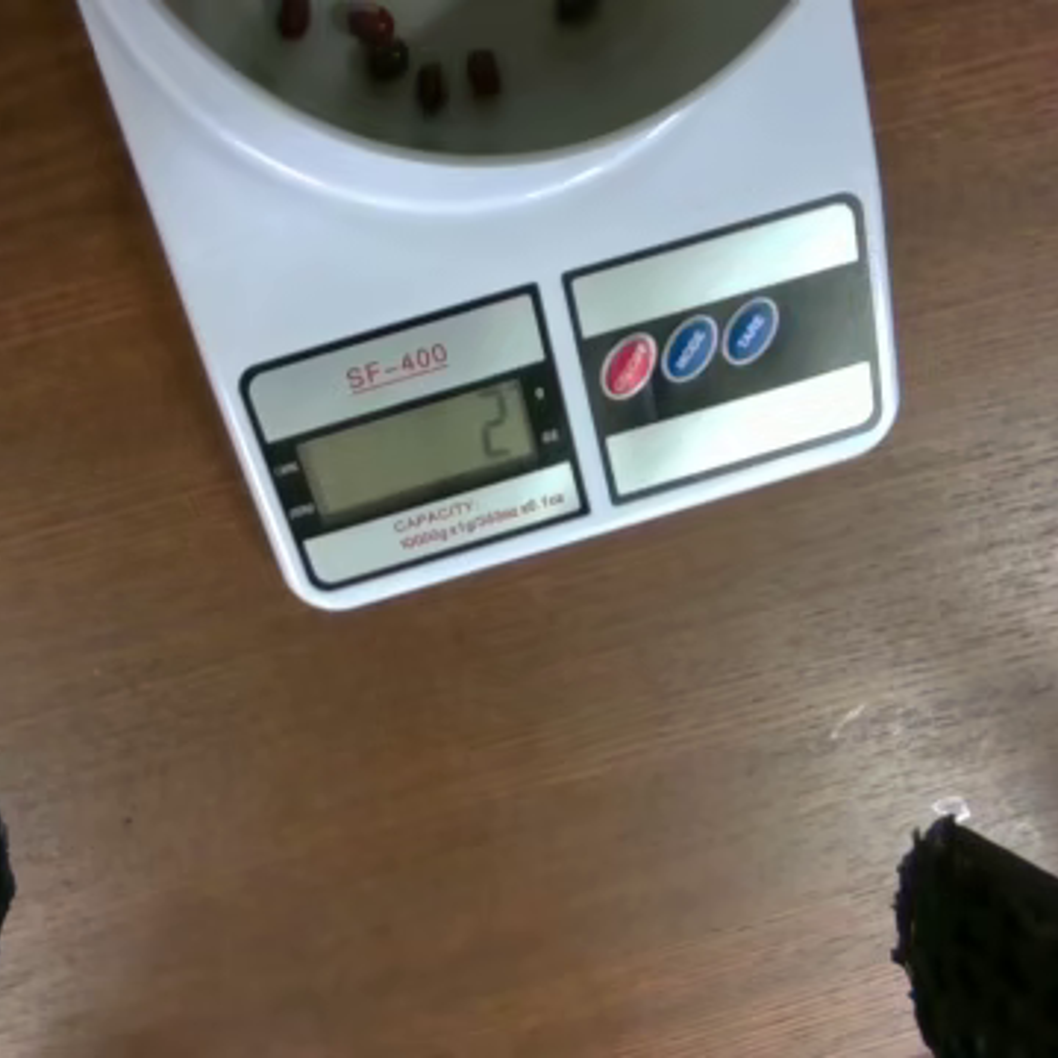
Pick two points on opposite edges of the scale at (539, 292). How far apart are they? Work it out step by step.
Physical size ≈ 15.3 cm
Opposite edges: (189, 312), (869, 114)
Size in pixels = √((869 − 189)² + (312 − 114)²) = 708 px
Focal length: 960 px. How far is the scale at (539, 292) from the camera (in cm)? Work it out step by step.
Depth = focal length × physical size ÷ size in pixels = 960 × 15.3 ÷ 708 = 20.7 cm
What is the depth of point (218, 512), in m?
0.24
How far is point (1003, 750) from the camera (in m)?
0.27
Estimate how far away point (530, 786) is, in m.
0.26
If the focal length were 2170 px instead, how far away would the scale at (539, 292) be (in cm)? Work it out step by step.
Depth = focal length × physical size ÷ size in pixels = 2170 × 15.3 ÷ 708 = 46.9 cm
